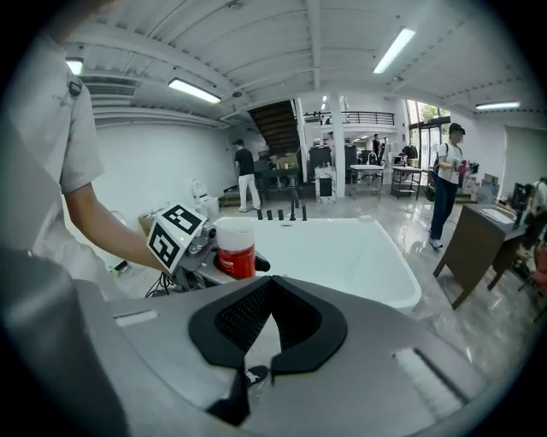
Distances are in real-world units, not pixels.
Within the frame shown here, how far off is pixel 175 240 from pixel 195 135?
4.08 m

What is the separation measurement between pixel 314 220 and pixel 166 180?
3.06m

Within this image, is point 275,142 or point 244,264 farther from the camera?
point 275,142

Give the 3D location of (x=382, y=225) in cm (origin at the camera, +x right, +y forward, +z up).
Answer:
(170.8, 168.6, -18.5)

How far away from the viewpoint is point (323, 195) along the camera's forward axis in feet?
9.07

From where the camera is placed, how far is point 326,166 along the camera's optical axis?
2769mm

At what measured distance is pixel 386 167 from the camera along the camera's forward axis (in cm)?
289.9

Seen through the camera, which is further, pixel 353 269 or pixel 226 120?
pixel 226 120

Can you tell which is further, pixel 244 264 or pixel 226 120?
pixel 226 120

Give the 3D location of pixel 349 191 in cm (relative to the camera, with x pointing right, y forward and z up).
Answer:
(199.0, 308.3, 58.8)

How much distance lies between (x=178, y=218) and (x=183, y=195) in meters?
3.28

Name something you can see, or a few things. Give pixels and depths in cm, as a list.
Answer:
- bathtub [342, 256]: 95.5 cm
- bottle [236, 253]: 16.9 cm

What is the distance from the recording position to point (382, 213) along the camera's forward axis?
200.1 cm

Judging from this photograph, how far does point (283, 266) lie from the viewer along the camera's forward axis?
3.766ft

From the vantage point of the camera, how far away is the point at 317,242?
1.00 metres

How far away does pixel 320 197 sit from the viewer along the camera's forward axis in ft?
9.22

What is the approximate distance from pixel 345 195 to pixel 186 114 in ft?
14.03

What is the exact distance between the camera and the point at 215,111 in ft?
9.02
